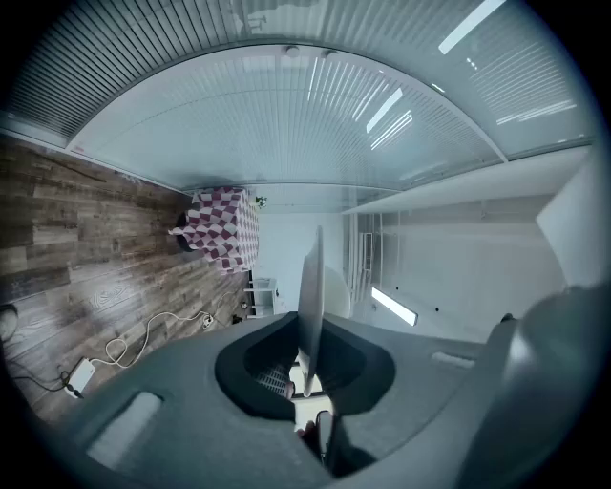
Find the distance between pixel (293, 266) and the camera.
Answer:
3.9m from the camera.
camera distance: pixel (314, 167) less than pixel (332, 150)?
Answer:
No.
farther from camera: pixel (366, 219) than pixel (235, 296)?
Answer:
Yes.
